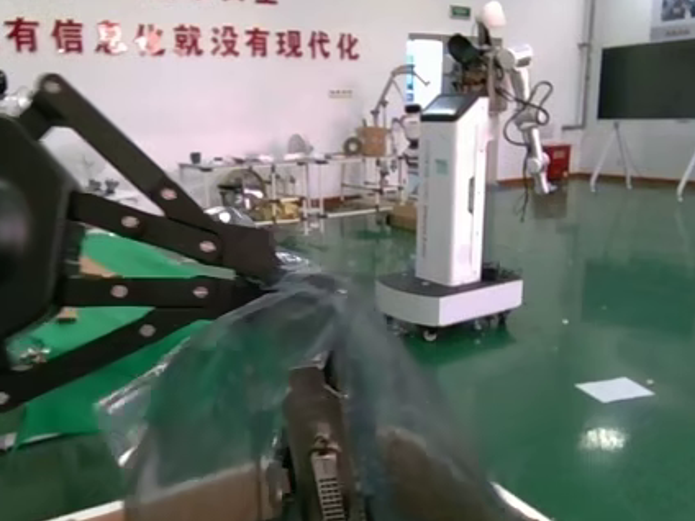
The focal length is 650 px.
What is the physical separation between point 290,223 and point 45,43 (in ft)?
8.530

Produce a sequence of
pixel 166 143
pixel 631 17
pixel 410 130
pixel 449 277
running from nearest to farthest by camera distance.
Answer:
pixel 449 277 < pixel 166 143 < pixel 410 130 < pixel 631 17

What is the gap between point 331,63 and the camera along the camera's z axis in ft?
20.927

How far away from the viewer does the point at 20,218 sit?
0.198m

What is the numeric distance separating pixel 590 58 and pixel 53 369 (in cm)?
857.7

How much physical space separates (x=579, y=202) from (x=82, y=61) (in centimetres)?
523.2

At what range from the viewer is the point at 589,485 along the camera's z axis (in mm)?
2017

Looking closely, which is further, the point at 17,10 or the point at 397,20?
the point at 397,20

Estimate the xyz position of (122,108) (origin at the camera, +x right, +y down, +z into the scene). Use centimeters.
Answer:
(-200.5, -134.8, 560.0)

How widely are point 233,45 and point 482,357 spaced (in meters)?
4.138

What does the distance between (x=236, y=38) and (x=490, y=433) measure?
4743 millimetres

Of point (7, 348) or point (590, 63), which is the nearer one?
point (7, 348)

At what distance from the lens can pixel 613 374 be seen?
287.1cm

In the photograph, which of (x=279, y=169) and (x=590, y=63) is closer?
(x=279, y=169)

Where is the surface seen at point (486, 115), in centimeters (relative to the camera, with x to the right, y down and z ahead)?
(65.4, -68.9, 313.3)

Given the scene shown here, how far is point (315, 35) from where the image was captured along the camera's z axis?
246.46 inches

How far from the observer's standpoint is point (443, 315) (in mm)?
3135

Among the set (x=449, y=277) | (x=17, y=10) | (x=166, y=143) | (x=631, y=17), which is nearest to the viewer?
(x=449, y=277)

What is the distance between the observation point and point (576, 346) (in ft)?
10.448

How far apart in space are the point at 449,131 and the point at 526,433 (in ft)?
4.614

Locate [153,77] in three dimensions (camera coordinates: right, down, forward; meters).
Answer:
(-1.741, -1.636, 5.667)

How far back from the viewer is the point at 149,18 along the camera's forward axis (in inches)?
218.88

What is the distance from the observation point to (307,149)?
640.6cm
